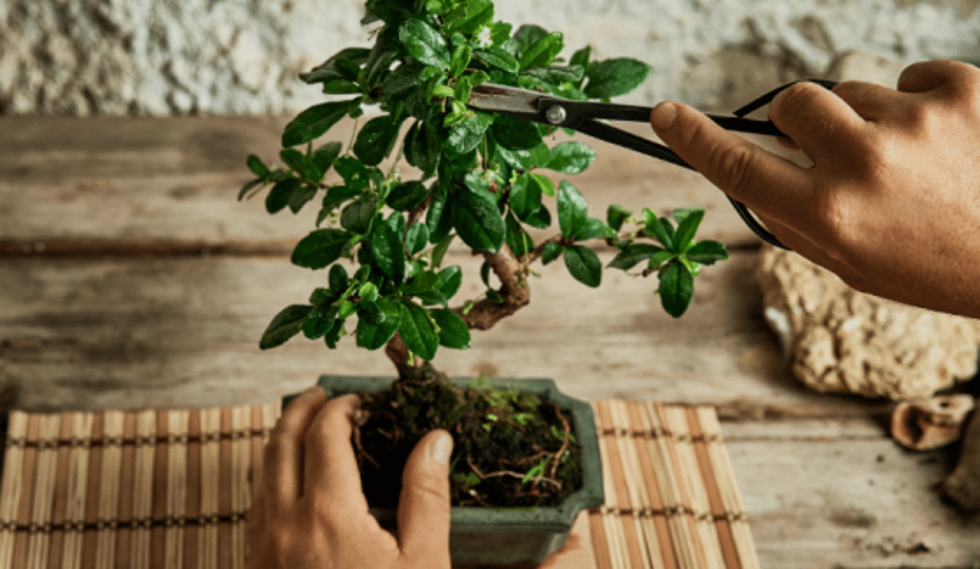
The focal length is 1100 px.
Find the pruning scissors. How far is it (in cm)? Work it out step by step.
Pixel: (630, 114)
Endpoints: (473, 97), (784, 135)
Apparent size = sqrt((784 - 473)**2 + (135 - 97)**2) = 313 px
True size ~ 12.5 cm
Distance from the camera = focal length * true size / apparent size = 1100 * 12.5 / 313 = 43.9 cm
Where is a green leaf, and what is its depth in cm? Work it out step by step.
Pixel: (315, 121)
Endpoints: (282, 140), (359, 98)
Apparent size = sqrt((359 - 282)**2 + (140 - 98)**2) = 88 px
True size ~ 3.7 cm
Distance from the camera = focal length * true size / apparent size = 1100 * 3.7 / 88 = 46.2 cm
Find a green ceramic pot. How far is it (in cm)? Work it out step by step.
Pixel: (510, 520)
Endpoints: (321, 384), (573, 517)
Apparent size = sqrt((573 - 321)**2 + (517 - 384)**2) = 285 px
True size ~ 14.4 cm
Distance from the camera = focal length * true size / apparent size = 1100 * 14.4 / 285 = 55.6 cm
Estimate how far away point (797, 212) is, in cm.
43.1
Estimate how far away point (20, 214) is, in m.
0.773
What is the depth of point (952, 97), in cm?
43.4
